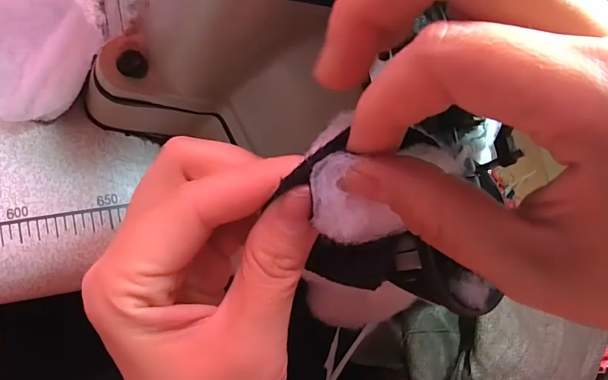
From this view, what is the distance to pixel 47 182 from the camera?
21.0 cm

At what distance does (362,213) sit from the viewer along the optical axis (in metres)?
0.118

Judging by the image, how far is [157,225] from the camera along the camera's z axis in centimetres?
11.8

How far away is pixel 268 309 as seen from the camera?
12.2 cm

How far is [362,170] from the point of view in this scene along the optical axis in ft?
0.376

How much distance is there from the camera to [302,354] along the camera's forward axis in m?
0.315
